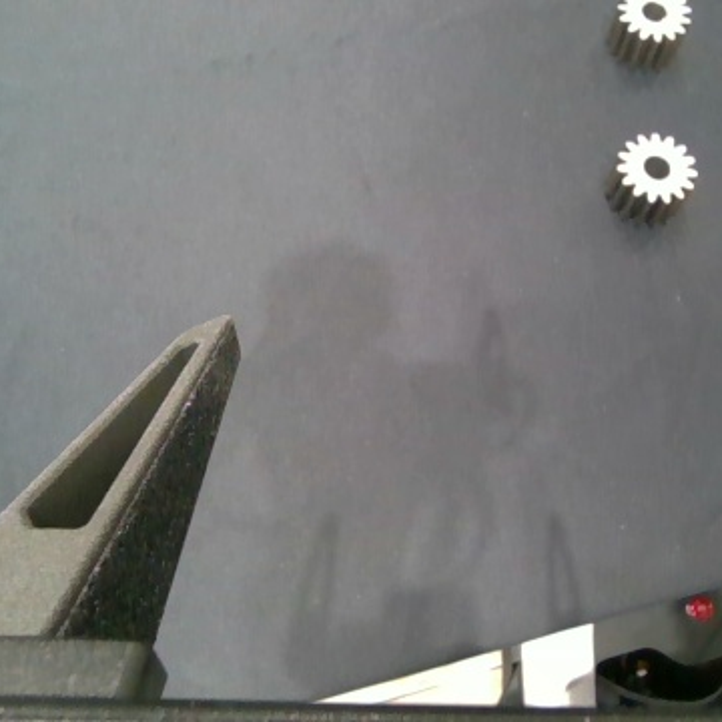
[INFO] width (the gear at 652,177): 4 cm
